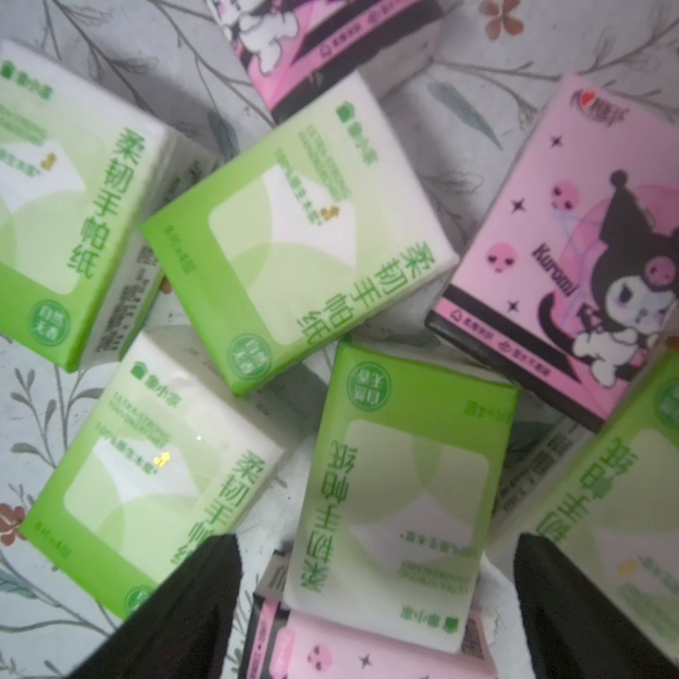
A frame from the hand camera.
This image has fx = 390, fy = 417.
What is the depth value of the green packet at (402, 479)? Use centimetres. Depth: 10.6 centimetres.
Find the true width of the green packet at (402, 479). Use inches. Somewhere near 2.0 inches.
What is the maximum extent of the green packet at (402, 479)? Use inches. Around 2.9 inches, longest side.
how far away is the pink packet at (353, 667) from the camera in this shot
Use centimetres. Depth: 11.1 centimetres.
